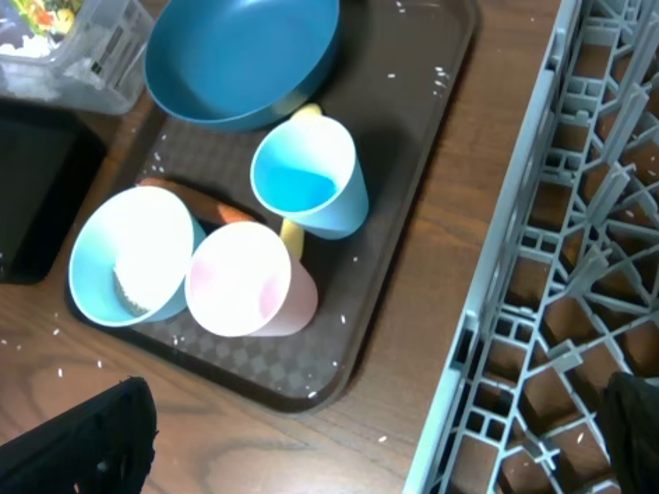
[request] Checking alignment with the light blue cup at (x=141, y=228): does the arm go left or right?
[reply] Left.
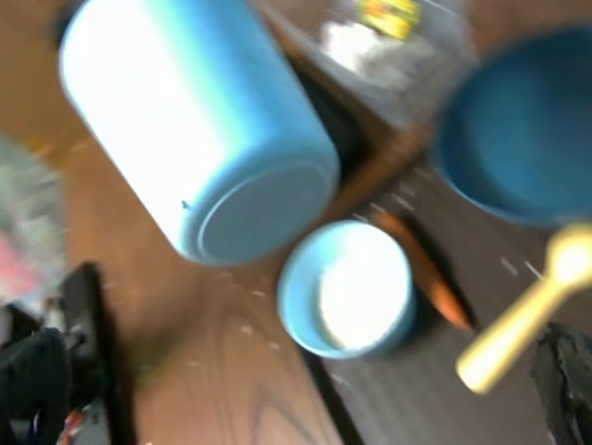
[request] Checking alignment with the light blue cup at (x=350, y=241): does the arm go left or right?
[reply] Right.
